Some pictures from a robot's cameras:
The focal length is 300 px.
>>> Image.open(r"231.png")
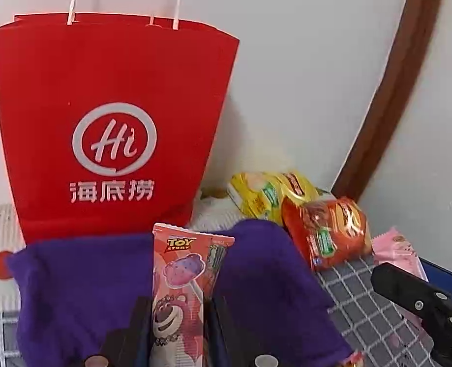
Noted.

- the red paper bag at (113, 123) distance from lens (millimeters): 268
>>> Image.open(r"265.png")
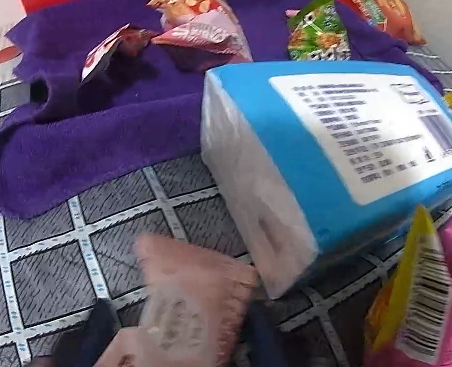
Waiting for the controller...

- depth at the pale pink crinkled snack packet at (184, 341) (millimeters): 83
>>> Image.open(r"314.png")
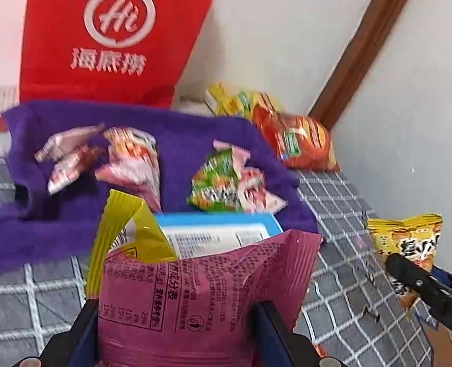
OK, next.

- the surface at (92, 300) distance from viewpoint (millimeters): 98
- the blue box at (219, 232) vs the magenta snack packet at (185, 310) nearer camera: magenta snack packet
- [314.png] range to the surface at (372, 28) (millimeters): 620
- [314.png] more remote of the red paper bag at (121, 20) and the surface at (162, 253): red paper bag at (121, 20)
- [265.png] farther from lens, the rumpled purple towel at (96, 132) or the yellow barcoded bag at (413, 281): rumpled purple towel
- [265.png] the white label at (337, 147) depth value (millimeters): 102
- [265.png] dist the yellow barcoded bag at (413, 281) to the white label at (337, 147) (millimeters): 51
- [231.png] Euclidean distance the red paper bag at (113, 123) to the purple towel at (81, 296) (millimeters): 187
